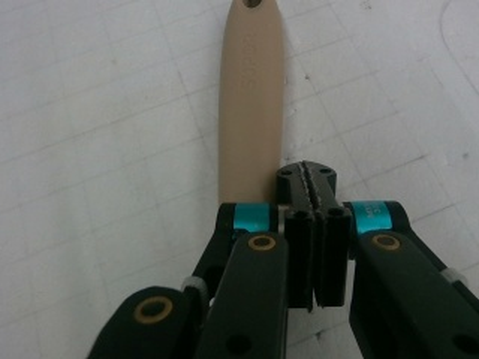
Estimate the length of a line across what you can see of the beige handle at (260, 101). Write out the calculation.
Actual span: about 2.2 cm
Edges: (221, 100), (282, 102)
Span in pixels = sqrt((282 - 221)^2 + (102 - 100)^2) = 61 px
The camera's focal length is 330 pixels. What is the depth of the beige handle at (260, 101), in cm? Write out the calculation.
Depth = focal length * actual span / span in pixels = 330 * 2.2 / 61 = 11.9 cm
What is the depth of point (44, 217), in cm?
11.5
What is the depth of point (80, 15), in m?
0.147
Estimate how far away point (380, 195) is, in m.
0.111
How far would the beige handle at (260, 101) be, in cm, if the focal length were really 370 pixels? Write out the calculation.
Depth = focal length * actual span / span in pixels = 370 * 2.2 / 61 = 13.3 cm
